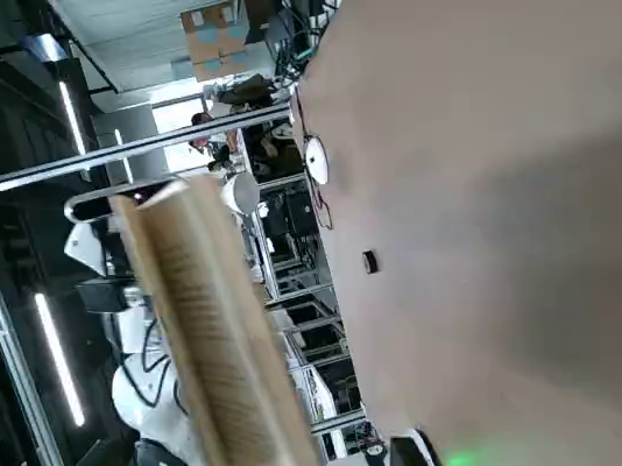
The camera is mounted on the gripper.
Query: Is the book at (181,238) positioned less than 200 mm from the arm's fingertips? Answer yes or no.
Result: yes
